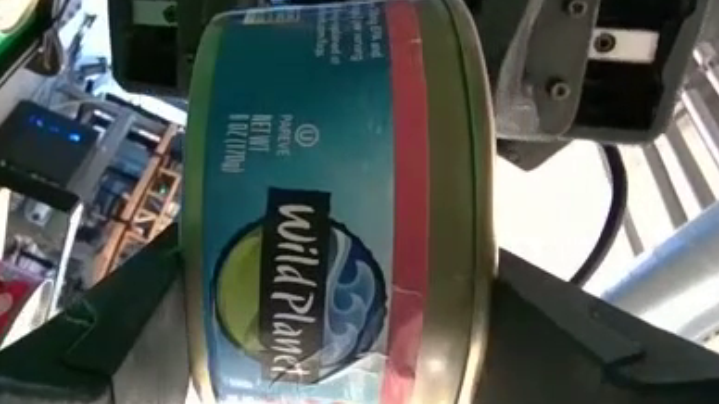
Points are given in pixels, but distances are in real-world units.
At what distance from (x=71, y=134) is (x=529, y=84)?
343.8 centimetres

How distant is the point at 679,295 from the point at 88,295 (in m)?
2.33

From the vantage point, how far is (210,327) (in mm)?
91

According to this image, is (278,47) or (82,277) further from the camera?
(82,277)

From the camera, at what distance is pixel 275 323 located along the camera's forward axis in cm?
9.0

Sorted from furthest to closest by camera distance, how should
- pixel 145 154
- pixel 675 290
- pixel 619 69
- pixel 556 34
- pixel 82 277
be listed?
1. pixel 145 154
2. pixel 82 277
3. pixel 675 290
4. pixel 619 69
5. pixel 556 34

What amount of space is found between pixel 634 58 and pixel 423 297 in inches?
5.51

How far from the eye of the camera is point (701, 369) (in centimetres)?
6.6

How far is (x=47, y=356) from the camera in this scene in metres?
0.06

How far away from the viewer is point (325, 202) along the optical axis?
3.45 inches

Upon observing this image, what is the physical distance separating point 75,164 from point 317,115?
3361mm

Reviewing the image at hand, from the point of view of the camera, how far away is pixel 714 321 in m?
2.13

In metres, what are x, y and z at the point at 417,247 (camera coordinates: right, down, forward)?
(0.008, 0.006, 0.089)

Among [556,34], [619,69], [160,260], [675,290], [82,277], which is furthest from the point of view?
[82,277]

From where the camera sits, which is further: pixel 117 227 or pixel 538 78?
pixel 117 227

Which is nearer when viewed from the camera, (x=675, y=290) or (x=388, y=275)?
(x=388, y=275)

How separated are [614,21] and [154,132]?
3980mm

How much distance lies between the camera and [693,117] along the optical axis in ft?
10.01

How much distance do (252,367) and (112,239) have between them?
351.3 cm

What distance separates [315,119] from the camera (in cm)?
8.9

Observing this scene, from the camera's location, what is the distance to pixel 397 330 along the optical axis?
0.301 ft

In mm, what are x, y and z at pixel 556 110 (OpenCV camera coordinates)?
(57, -27, 186)

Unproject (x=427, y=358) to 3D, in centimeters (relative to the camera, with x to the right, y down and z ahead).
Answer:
(0.9, 2.3, 9.3)
